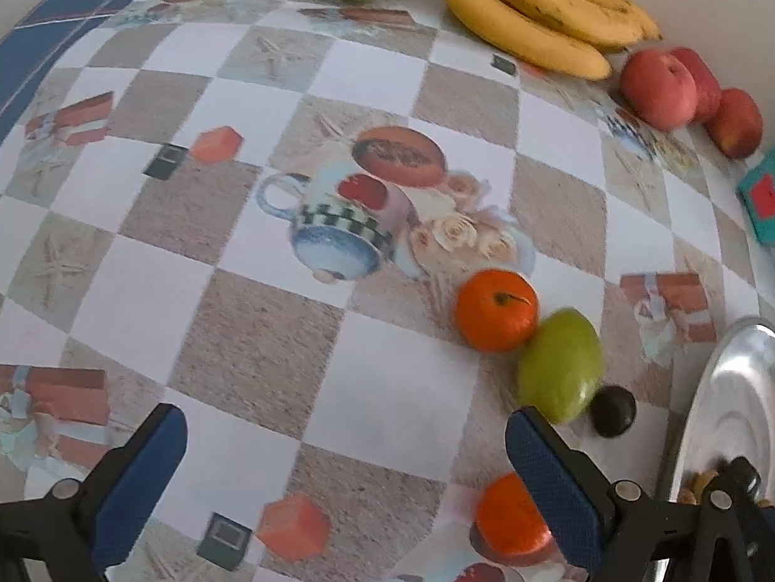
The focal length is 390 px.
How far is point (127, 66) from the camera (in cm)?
22.4
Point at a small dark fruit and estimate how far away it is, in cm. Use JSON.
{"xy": [613, 406], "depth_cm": 14.3}
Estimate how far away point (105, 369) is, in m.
0.161
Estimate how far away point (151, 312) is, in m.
0.171
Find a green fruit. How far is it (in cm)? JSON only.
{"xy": [561, 366], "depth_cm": 13.4}
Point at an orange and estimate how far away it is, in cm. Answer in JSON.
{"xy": [498, 303], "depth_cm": 14.7}
